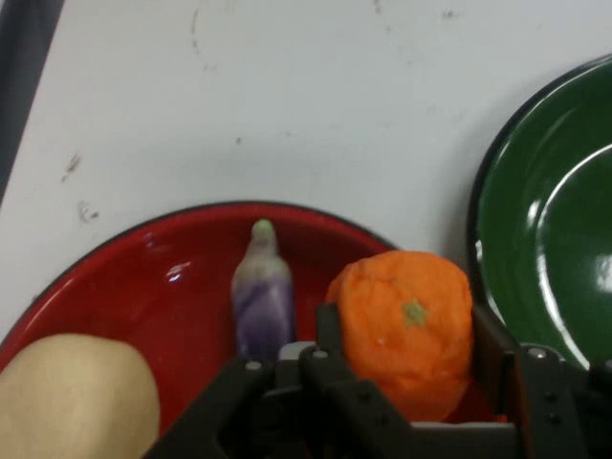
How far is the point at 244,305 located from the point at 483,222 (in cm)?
11.4

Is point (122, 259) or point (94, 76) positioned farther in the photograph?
point (94, 76)

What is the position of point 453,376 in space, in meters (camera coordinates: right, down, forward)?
(0.041, 0.041, 0.160)

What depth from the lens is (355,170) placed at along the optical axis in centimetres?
32.0

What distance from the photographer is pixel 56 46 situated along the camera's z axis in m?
0.40

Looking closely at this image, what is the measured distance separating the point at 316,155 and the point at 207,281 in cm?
9.4

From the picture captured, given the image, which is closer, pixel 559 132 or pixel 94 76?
pixel 559 132

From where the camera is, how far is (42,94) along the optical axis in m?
0.38

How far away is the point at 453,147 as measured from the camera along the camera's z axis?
0.32 metres

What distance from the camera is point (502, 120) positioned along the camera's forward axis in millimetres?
317

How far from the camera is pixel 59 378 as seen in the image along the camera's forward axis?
0.23m

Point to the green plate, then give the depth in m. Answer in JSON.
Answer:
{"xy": [555, 219], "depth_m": 0.283}

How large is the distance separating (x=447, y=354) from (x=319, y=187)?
0.563 ft

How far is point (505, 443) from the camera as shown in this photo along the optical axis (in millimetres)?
105

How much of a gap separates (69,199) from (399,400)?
10.14 inches

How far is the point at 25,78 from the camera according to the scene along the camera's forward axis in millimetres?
392

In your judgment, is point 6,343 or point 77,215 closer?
point 6,343

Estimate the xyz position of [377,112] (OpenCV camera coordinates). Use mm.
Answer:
(41, -67, 332)
